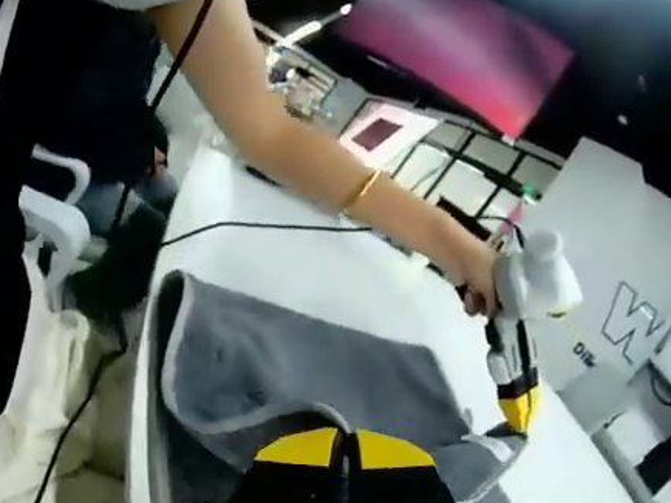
Prompt: What distance separates the surface at (401, 54) from the camera?
Response: About 0.76m

Prompt: Tell me the distance from the viewpoint to the surface at (571, 370).
Response: About 2.12m

Prompt: Is the surface at (260, 84) nearer the camera than the surface at (582, 254) is?
Response: Yes

